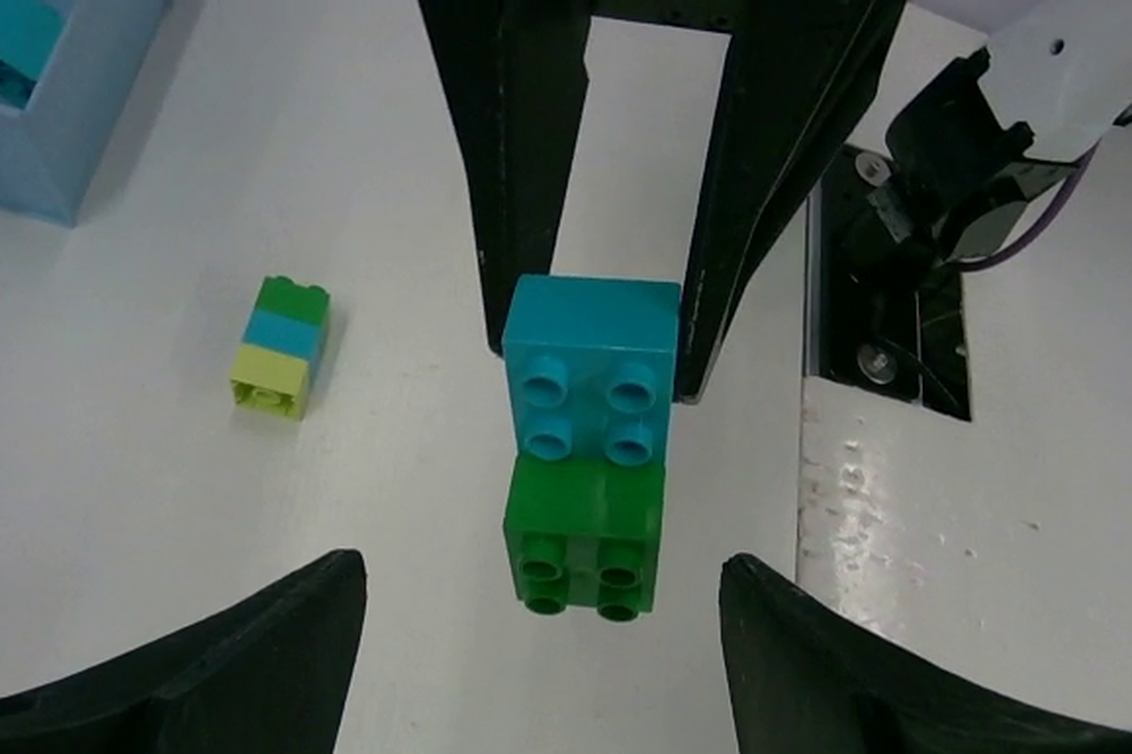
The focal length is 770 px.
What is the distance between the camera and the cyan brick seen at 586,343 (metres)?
Close to 0.135 m.
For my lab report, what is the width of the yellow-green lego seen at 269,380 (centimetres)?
3.4 cm or so.
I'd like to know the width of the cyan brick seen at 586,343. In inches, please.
My estimate is 1.2 in.
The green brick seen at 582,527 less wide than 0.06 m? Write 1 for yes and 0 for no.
1
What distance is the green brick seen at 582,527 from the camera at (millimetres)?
Depth: 145 mm.
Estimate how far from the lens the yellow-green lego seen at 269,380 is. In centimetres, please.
Maybe 35.1 cm.
